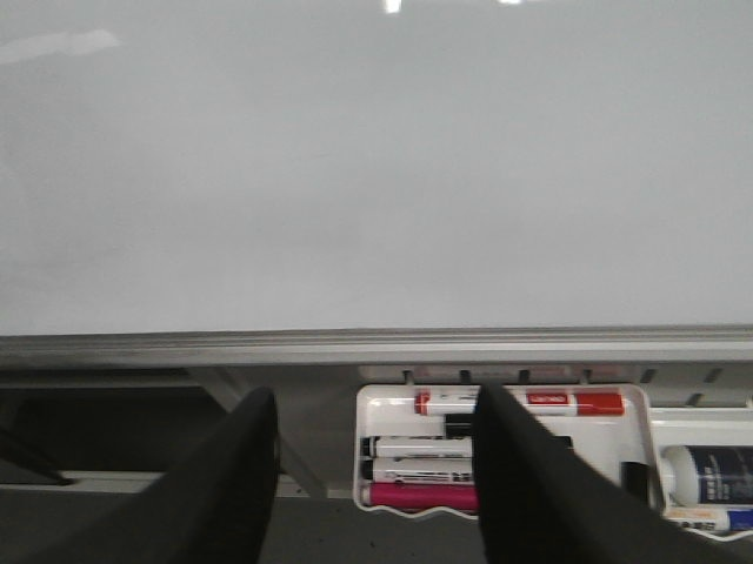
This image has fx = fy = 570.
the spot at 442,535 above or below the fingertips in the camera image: below
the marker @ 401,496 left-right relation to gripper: right
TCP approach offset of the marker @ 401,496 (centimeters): 21
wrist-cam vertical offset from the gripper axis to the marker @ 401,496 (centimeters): 21 down
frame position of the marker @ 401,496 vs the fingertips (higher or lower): lower
